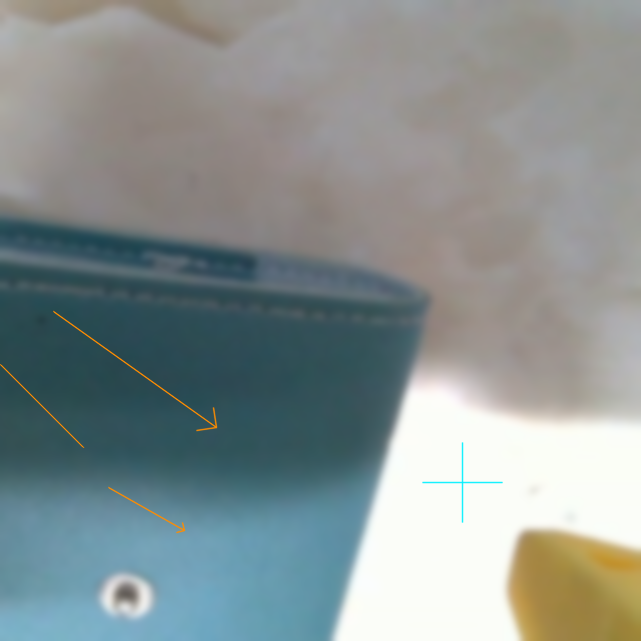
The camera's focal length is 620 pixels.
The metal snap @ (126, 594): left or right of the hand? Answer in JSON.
{"estimate": "left"}
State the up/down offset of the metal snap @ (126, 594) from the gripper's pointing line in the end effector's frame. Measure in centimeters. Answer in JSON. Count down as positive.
{"down_cm": 0.6}
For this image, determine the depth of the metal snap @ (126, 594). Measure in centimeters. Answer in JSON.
{"estimate_cm": 9.5}
